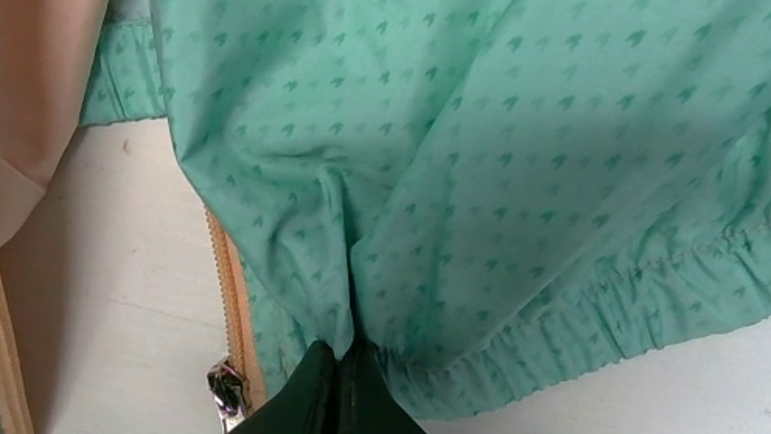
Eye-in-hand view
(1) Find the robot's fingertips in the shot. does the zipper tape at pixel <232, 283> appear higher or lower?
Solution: higher
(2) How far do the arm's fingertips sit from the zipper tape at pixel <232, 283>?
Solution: 3.2 cm
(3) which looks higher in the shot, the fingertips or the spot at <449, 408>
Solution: the fingertips
